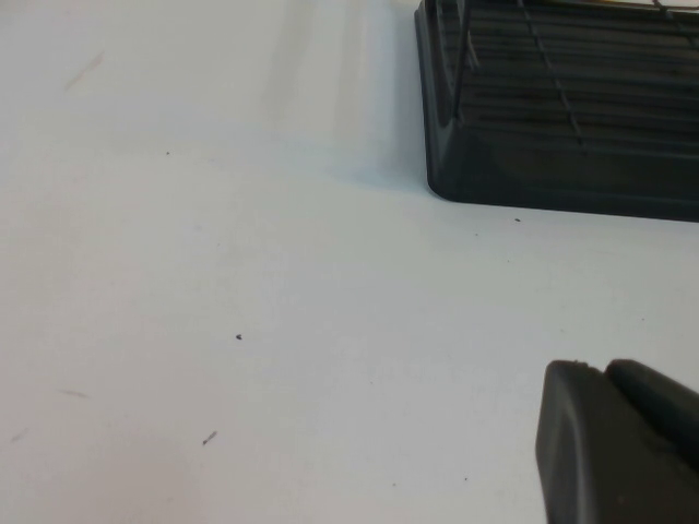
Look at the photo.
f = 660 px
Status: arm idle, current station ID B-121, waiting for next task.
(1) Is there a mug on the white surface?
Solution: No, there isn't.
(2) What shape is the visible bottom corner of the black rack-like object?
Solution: It is a rounded corner.
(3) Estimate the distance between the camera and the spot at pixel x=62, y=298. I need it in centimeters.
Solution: 32 cm.
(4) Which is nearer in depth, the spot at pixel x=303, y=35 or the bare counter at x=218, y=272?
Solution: The bare counter at x=218, y=272.
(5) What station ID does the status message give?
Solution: B-121
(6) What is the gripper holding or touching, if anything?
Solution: Nothing that can be seen.
